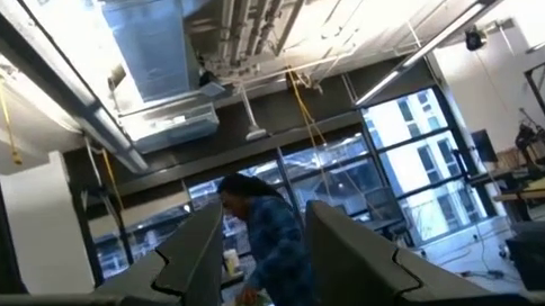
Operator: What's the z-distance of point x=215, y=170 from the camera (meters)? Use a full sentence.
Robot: Point x=215, y=170 appears at a camera distance of 5.205 m.
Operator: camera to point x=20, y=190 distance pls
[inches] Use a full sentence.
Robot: The estimated depth of point x=20, y=190 from the camera is 173.8 in.
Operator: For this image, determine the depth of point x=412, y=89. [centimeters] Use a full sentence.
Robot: From the viewpoint of this photo, point x=412, y=89 is 558.6 cm away.
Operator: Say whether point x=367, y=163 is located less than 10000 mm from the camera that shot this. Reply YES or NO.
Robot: YES
